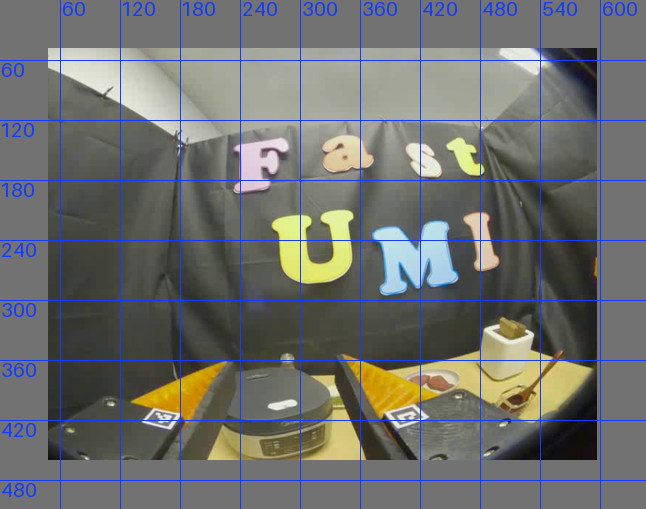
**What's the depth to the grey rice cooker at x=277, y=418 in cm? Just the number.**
25.1

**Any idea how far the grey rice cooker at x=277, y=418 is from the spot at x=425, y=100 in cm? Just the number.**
341.4

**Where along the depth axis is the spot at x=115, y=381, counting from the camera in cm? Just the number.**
48.4

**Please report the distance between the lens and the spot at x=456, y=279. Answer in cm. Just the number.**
94.7

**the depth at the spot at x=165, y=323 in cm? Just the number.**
85.8

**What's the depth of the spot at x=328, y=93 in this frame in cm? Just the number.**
222.4

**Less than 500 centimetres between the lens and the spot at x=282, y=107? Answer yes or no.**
yes

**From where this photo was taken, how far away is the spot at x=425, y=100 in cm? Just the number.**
215.2

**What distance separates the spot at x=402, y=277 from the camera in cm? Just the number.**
97.1

